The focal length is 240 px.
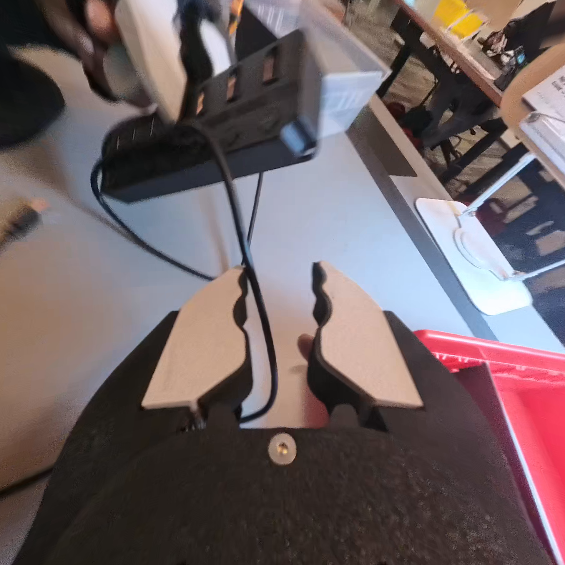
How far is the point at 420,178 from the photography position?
1.565 ft

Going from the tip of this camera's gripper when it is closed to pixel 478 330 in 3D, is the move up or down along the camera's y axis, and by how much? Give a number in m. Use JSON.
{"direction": "down", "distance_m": 0.075}

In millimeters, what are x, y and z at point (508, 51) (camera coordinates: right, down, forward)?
(1493, -1528, 1567)

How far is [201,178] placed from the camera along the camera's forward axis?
0.14 m

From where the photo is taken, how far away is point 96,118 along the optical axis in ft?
0.86

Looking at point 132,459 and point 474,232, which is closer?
point 132,459

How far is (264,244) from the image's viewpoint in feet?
0.88

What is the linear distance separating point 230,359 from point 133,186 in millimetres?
143

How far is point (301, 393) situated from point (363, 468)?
6.83 inches

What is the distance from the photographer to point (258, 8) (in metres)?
0.37

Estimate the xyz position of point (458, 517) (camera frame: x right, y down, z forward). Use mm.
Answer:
(30, 41, 41)

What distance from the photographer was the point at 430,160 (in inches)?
91.11

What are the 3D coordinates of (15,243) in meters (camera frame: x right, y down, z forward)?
(-0.208, -0.030, 0.184)

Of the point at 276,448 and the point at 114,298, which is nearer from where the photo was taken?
the point at 276,448

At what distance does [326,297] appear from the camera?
0.10 metres

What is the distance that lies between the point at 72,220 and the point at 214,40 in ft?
0.60

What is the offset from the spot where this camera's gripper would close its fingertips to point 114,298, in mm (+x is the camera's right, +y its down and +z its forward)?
(-135, 21, 47)

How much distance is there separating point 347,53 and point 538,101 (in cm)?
28.1

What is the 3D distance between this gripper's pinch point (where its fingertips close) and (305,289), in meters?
0.12

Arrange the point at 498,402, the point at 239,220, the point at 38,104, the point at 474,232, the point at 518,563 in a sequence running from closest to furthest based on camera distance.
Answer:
the point at 518,563 < the point at 239,220 < the point at 498,402 < the point at 38,104 < the point at 474,232

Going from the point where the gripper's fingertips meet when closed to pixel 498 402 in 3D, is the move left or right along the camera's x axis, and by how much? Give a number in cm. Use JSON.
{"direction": "right", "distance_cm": 16.1}

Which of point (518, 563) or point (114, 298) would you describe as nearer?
point (518, 563)

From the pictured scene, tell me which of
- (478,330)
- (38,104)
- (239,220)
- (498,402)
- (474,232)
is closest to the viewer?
(239,220)

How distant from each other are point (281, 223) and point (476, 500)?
0.27 meters

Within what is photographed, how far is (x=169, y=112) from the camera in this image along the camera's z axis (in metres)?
0.13

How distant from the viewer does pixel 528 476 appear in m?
0.15

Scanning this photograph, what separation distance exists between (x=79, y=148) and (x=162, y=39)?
18.5cm
